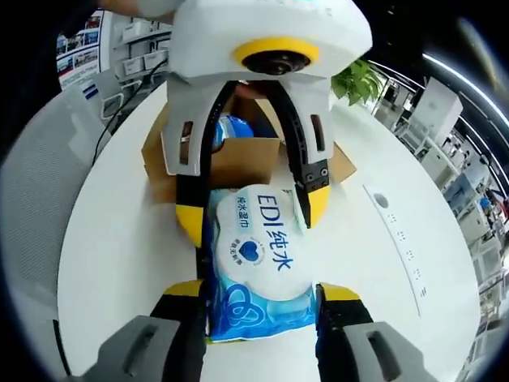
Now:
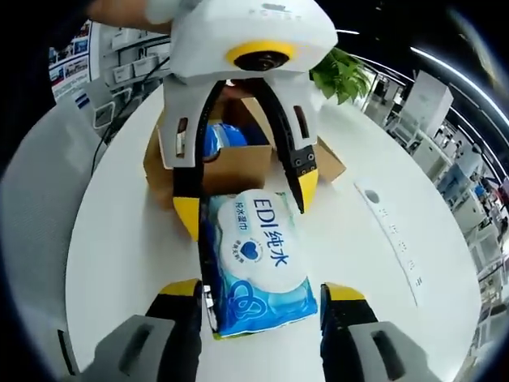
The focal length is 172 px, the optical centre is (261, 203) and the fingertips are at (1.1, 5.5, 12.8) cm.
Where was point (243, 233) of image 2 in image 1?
[243, 232]
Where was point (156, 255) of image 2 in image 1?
[154, 252]
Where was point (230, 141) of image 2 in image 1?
[236, 133]
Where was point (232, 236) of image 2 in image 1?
[231, 234]
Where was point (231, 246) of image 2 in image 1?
[229, 245]
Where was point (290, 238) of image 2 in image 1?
[296, 240]
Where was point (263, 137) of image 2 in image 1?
[272, 130]
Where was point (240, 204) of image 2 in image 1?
[242, 199]
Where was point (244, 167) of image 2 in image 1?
[249, 159]
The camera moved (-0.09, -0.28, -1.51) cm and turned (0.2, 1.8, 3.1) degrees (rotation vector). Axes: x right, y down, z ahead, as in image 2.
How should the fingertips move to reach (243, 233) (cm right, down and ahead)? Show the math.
Same point in image 1: (243, 232)
Lens distortion: small
Without the rotation = (243, 232) rotated by (-0.2, -1.8, -3.1) degrees = (239, 234)
Parallax in x = 239 − 243 = -4 px, too small to triangulate
Estimated depth ≈ 14.3 cm
Right of the camera = (x − centre x) × depth ÷ focal length = (243 − 261) × 14.3 ÷ 172 = -1.5 cm
Down from the camera = (y − centre y) × depth ÷ focal length = (233 − 203) × 14.3 ÷ 172 = 2.5 cm
Offset = (right, down, depth) − fingertips = (-1.5, 2.5, 14.3) − (1.1, 5.5, 12.8) = (-2.6, -3.0, 1.5) cm
Would the fingertips close on that exact spot? no
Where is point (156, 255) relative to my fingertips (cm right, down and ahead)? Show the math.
Same point in image 1: (154, 252)
Lens distortion: too large to triangulate
Estimated depth ≈ 17.8 cm
Right of the camera ≈ -13.2 cm
Down from the camera ≈ 6.4 cm
Offset = (right, down, depth) − fingertips = (-13.2, 6.4, 17.8) − (1.1, 5.5, 12.8) = (-14.3, 0.9, 5.0) cm
Would the fingertips close on that exact spot? no
